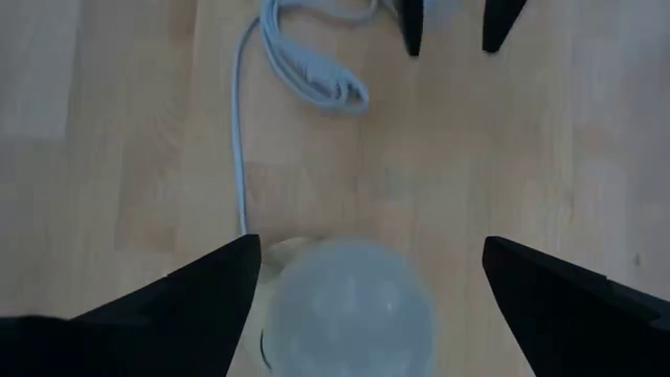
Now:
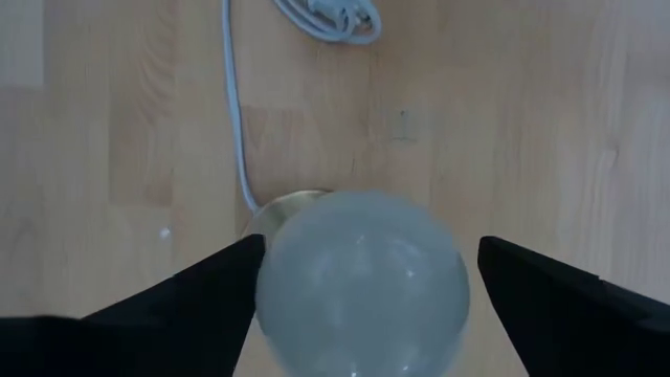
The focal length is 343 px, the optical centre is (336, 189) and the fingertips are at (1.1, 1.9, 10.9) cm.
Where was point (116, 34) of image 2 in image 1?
[135, 94]
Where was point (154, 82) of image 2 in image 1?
[167, 137]
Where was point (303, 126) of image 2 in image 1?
[299, 181]
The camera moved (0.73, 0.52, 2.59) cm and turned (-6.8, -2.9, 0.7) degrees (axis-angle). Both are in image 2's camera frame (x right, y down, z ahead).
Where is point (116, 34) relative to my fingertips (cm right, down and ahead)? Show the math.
Same point in image 1: (135, 94)
Lens distortion: small
With the camera's turn undone = (135, 94) rotated by (6.8, 2.9, -0.7) degrees = (149, 54)
Disparity in x = 149 - 116 = 33 px
Pixels from centre = 149 - 336 = -187 px
Depth = (focal length * move right - pixels from centre * move ahead) / disparity = (343 * 0.73 - (-187) * 2.59) / 33 = (250.39 - (-484.33)) / 33 = 734.72 / 33 = 22.3 cm
Right of the camera: about -14.5 cm
Down from the camera: about -10.2 cm
From the fingertips = (right, down, depth) - fingertips = (-14.5, -10.2, 22.3) - (1.1, 1.9, 10.9) = (-15.6, -12.1, 11.4) cm
Between the fingers? no
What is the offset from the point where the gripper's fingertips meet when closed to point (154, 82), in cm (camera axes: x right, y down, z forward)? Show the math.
Same point in image 1: (167, 137)
Lens distortion: small
With the camera's turn undone = (167, 137) rotated by (6.8, 2.9, -0.7) degrees = (183, 98)
Disparity in x = 183 - 154 = 29 px
Pixels from centre = 183 - 336 = -153 px
Depth = (focal length * move right - pixels from centre * move ahead) / disparity = (343 * 0.73 - (-153) * 2.59) / 29 = (250.39 - (-396.27)) / 29 = 646.66 / 29 = 22.3 cm
Right of the camera: about -12.0 cm
Down from the camera: about -7.0 cm
From the fingertips = (right, down, depth) - fingertips = (-12.0, -7.0, 22.3) - (1.1, 1.9, 10.9) = (-13.1, -8.9, 11.4) cm
Between the fingers? no
